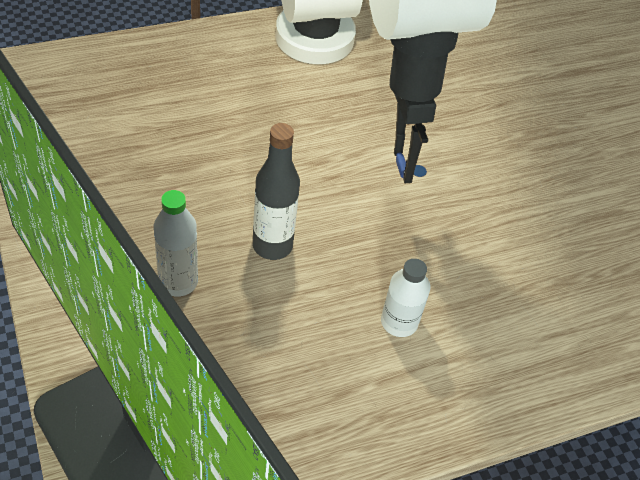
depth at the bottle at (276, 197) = 1163 millimeters.
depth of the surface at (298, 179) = 1176 millimeters.
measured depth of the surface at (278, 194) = 1161 millimeters.
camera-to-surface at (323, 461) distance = 1085 millimeters.
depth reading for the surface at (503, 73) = 1578 millimeters.
